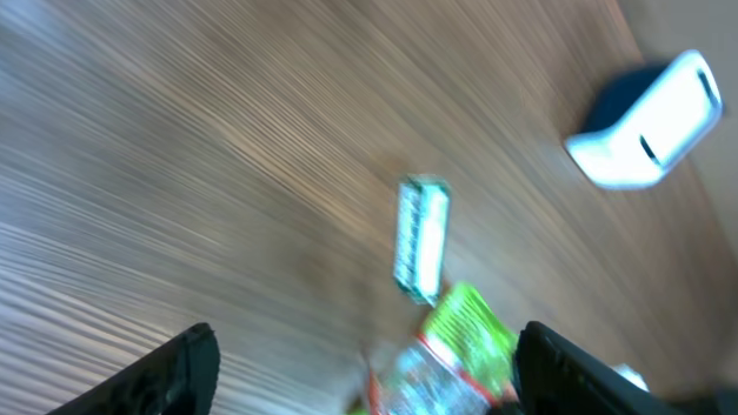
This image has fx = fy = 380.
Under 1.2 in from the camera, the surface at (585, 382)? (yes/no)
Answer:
No
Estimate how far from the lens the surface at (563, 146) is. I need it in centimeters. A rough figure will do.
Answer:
42 cm
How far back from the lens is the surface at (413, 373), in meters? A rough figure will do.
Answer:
0.34 m
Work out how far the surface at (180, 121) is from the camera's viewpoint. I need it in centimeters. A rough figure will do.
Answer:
23 cm
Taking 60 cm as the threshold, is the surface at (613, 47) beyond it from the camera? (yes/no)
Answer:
No
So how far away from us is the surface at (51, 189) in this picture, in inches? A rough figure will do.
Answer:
8 in
